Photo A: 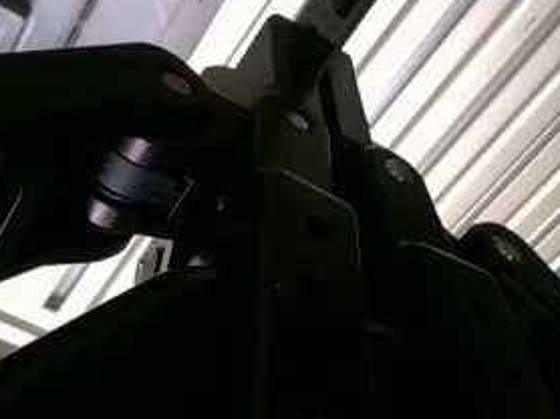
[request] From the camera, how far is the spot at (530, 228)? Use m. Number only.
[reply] 0.429
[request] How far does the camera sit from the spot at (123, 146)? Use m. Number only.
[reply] 0.102
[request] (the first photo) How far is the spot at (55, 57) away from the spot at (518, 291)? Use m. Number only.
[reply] 0.069
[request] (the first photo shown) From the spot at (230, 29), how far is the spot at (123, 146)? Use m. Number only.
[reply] 0.264
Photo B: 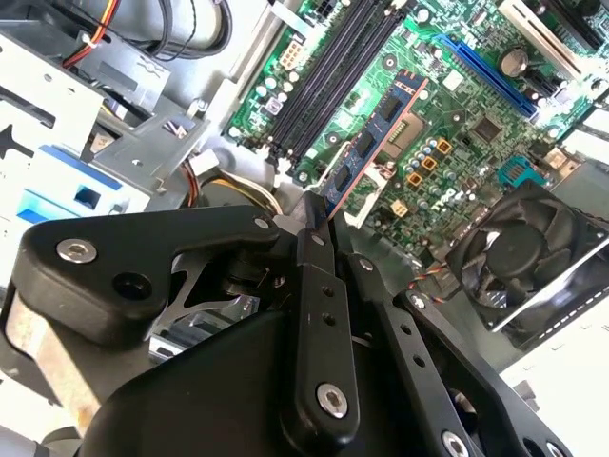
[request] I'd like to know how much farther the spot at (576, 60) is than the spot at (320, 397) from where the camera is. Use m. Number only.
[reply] 0.228
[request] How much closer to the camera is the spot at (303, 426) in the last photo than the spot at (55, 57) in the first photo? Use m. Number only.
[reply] 0.040
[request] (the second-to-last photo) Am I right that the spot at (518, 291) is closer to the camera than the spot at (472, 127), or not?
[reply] yep
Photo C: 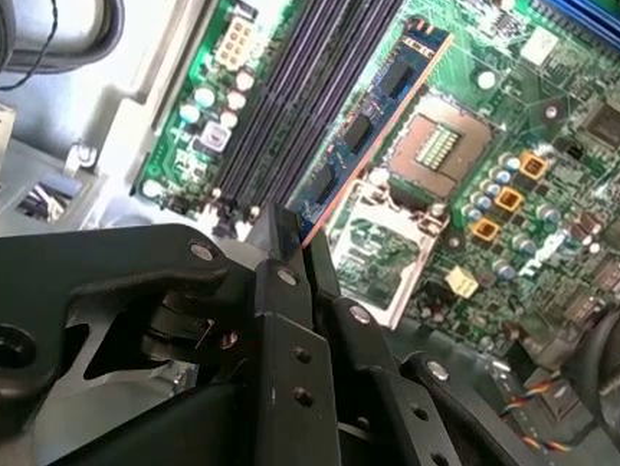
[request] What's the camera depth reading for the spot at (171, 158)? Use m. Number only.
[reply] 0.266
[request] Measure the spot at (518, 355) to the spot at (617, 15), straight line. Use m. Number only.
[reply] 0.175
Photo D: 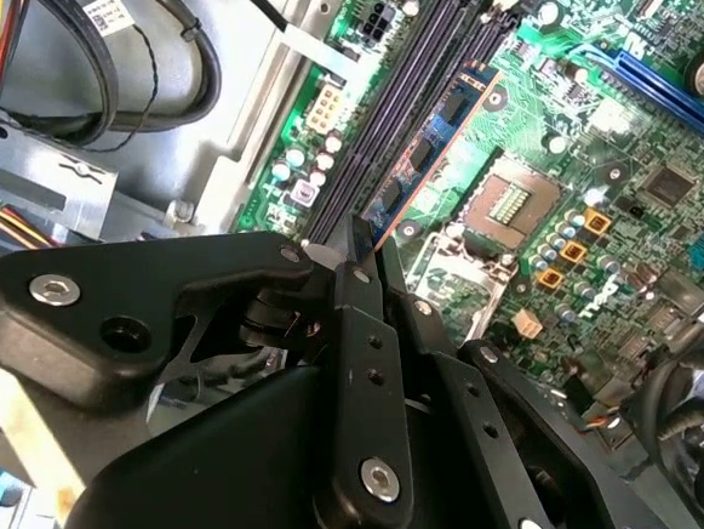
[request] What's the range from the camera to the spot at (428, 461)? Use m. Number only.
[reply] 0.079
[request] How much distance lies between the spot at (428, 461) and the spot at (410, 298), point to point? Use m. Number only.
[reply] 0.058
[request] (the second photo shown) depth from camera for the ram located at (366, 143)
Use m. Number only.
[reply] 0.141
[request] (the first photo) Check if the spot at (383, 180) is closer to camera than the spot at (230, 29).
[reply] yep
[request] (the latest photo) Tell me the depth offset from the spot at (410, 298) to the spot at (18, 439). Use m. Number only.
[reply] -0.067
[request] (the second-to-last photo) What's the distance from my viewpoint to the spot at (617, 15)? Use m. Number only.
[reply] 0.257
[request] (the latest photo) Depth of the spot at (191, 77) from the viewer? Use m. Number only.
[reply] 0.224
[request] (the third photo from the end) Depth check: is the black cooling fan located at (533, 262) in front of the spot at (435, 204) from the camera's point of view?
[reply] yep
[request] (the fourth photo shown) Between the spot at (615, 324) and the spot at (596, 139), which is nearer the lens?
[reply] spot at (596, 139)
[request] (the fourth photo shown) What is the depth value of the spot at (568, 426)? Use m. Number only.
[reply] 0.103
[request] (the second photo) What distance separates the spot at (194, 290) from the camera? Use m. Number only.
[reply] 0.105
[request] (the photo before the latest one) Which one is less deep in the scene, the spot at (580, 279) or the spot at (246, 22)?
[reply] spot at (246, 22)
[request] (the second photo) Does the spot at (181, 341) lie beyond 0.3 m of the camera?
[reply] nope
